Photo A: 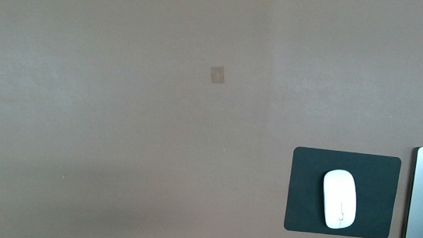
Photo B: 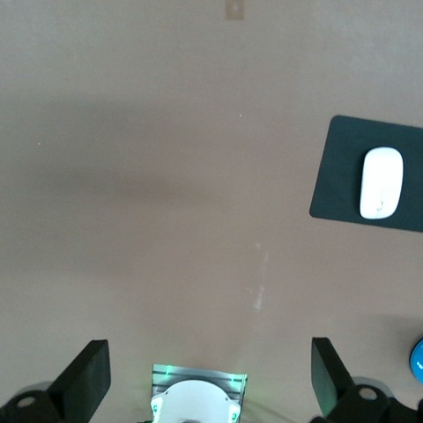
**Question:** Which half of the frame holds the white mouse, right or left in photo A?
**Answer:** right

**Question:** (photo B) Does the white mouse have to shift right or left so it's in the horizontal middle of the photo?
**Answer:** left

